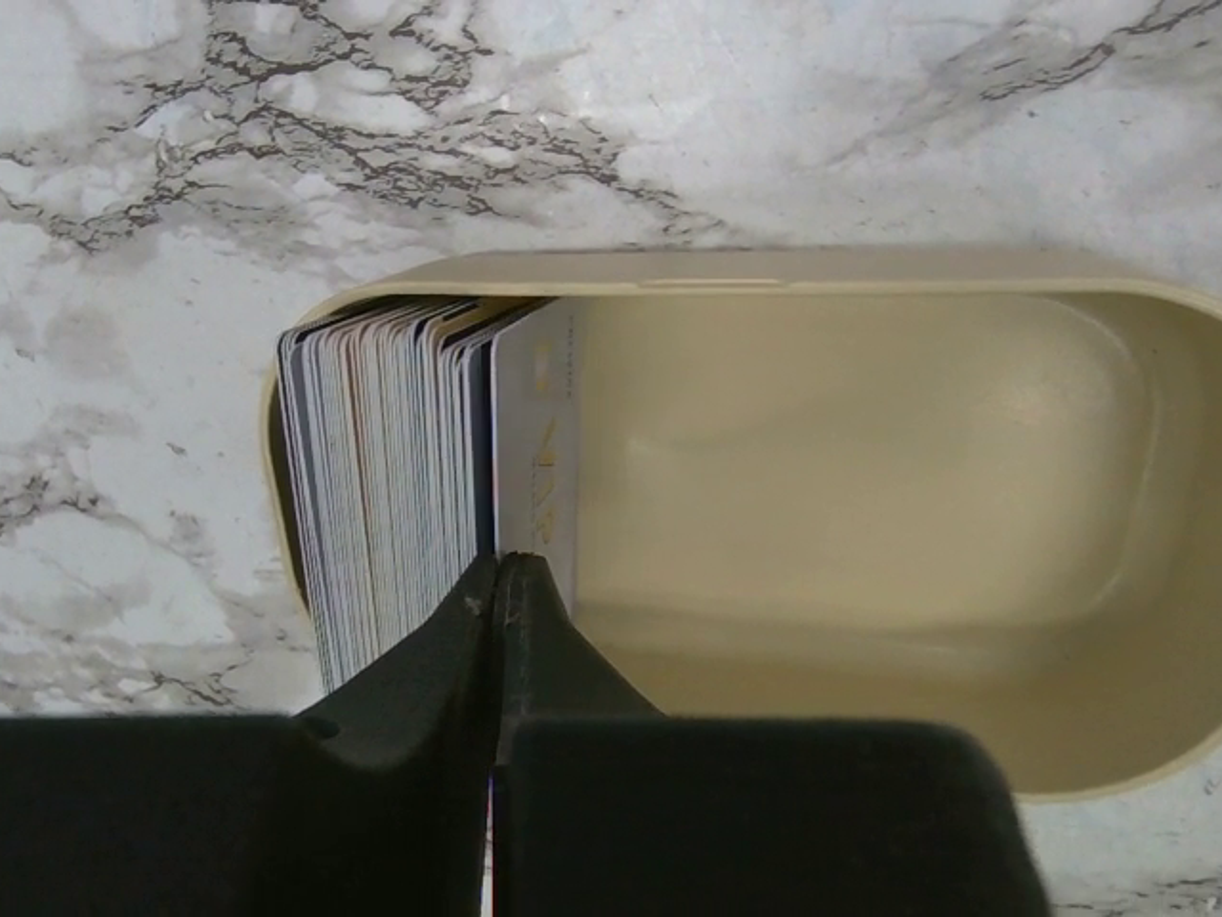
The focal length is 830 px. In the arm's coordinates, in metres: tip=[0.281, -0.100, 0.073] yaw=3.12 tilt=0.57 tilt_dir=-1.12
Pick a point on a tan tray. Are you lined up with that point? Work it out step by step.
Tan tray: at (961, 469)
Where the gripper would land: (545, 508)
Error right in the image: about 0.086 m
Error up in the image: about 0.006 m
Image right, in the arm's axes = (cos(yaw), sin(yaw)) = (cos(3.12), sin(3.12)) = (-1.000, 0.022)
Image up, in the arm's axes = (-sin(yaw), cos(yaw)) = (-0.022, -1.000)
Move = error right * image right + error up * image up = 0.086 * (-1.000, 0.022) + 0.006 * (-0.022, -1.000) = (-0.086, -0.004) m
New position = tip + move = (0.281, -0.100) + (-0.086, -0.004) = (0.195, -0.104) m
Length of the move = sqrt((-0.086)^2 + (-0.004)^2) = 0.086 m
Lined up (within 0.02 m)? 0.086 >= 0.02, so no
